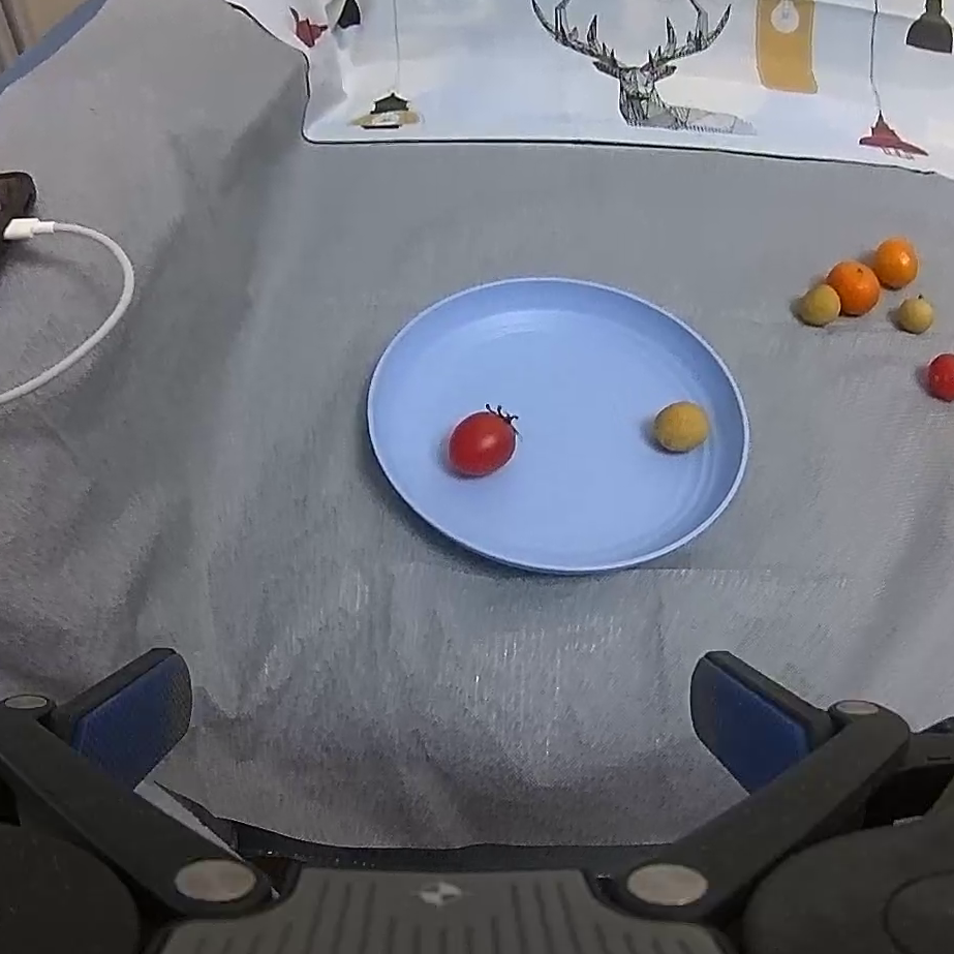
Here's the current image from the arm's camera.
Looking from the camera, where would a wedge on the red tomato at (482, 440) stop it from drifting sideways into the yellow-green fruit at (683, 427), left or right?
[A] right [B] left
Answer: [A] right
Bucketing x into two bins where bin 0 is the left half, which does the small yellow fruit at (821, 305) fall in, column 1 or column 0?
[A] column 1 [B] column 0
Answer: [A] column 1
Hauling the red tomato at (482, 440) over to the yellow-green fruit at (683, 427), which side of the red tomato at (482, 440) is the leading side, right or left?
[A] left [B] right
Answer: [B] right
